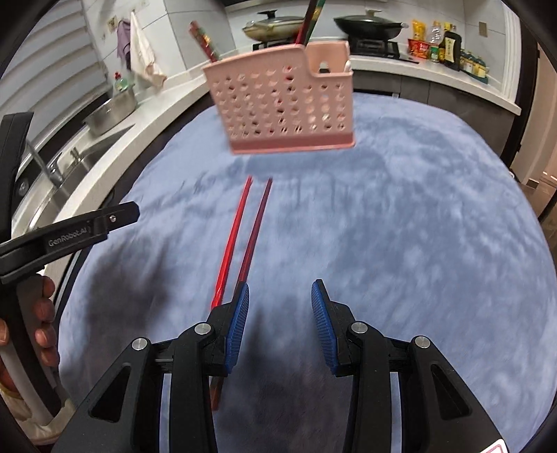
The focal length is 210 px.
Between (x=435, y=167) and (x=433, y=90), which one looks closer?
(x=435, y=167)

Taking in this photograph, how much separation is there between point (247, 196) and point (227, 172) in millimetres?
67

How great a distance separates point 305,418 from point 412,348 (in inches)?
3.87

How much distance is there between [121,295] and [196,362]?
20.0cm

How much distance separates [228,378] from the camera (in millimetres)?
132

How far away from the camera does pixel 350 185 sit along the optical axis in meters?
0.217

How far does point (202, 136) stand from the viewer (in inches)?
14.85

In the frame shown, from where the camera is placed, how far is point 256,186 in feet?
0.807

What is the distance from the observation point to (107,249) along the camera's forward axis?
0.232 meters

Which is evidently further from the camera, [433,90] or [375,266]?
[433,90]

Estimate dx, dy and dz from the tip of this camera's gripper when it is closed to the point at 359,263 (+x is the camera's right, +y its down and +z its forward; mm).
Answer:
(64, -13, 39)

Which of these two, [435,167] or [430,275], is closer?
[430,275]

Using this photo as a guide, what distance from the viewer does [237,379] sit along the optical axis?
131 millimetres

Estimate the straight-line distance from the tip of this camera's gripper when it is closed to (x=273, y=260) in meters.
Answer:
0.058

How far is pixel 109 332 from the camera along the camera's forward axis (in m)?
0.163

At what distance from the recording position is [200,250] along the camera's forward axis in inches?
8.10

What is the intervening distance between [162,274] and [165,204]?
112 millimetres

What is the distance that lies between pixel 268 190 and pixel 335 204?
7.7cm

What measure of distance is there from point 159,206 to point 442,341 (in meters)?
0.348

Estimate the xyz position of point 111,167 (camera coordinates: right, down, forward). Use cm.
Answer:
(-34.0, -13.4, 32.3)

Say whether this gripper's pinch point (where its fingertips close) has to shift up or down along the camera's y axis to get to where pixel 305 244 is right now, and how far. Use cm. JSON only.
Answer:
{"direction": "up", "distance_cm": 2.7}

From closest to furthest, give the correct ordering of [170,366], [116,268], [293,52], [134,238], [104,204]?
[170,366]
[293,52]
[116,268]
[134,238]
[104,204]

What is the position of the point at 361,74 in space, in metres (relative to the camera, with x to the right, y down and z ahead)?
(0.286, -0.560, 0.562)

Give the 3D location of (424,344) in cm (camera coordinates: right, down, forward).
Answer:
(5.6, 4.2, 6.1)

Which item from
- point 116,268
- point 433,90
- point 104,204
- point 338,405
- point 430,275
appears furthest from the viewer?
point 433,90

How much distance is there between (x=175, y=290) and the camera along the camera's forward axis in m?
0.183

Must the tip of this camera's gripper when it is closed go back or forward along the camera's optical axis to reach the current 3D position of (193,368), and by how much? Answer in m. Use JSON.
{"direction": "back", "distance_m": 0.073}
